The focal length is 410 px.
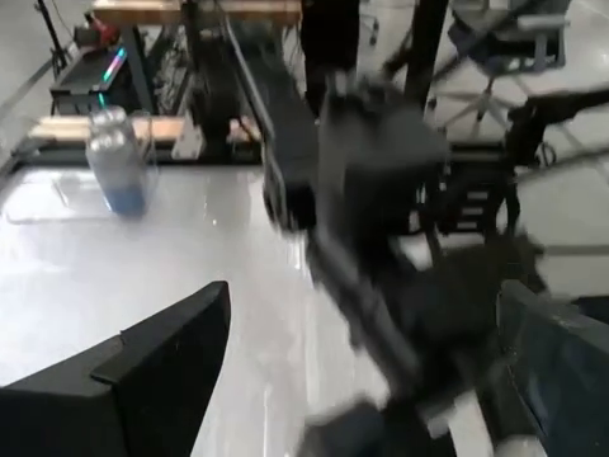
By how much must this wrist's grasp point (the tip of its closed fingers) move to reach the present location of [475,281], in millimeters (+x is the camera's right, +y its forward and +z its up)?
(59, 68, -3)

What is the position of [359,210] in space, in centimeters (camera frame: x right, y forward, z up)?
(2.7, 19.9, 0.9)

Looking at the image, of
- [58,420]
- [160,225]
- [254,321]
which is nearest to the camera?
[58,420]

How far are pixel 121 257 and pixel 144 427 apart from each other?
24.62 inches

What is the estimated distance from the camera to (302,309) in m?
0.571

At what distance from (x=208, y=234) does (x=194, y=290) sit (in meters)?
0.115

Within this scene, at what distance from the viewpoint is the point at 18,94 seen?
283.4 cm

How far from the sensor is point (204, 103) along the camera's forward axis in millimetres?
716

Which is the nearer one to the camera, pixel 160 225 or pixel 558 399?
pixel 558 399

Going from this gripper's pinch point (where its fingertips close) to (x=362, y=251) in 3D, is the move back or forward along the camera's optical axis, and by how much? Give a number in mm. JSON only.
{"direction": "forward", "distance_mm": 109}

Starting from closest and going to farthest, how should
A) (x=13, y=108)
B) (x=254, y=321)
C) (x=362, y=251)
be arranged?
(x=362, y=251), (x=254, y=321), (x=13, y=108)

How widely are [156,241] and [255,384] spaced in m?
0.297

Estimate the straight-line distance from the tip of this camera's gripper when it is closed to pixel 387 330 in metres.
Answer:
0.096

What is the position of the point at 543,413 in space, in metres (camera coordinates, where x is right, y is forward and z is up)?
(0.050, 0.082, -0.038)

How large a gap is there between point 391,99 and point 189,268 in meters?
0.477

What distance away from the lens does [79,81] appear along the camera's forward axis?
1.778m

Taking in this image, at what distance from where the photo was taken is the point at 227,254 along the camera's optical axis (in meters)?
0.644

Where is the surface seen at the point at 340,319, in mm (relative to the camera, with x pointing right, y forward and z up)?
(50, 557, -123)

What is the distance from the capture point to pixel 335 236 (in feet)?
0.722

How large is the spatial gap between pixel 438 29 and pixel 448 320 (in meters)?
0.540

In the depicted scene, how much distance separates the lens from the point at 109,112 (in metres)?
0.704

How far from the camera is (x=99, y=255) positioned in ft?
2.096

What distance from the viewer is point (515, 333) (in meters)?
0.091

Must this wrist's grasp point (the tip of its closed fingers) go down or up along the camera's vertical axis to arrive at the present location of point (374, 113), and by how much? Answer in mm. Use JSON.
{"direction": "up", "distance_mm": 79}

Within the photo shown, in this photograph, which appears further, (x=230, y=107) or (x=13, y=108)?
(x=13, y=108)

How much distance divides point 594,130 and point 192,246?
98.69 inches

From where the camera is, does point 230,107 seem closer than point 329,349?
No
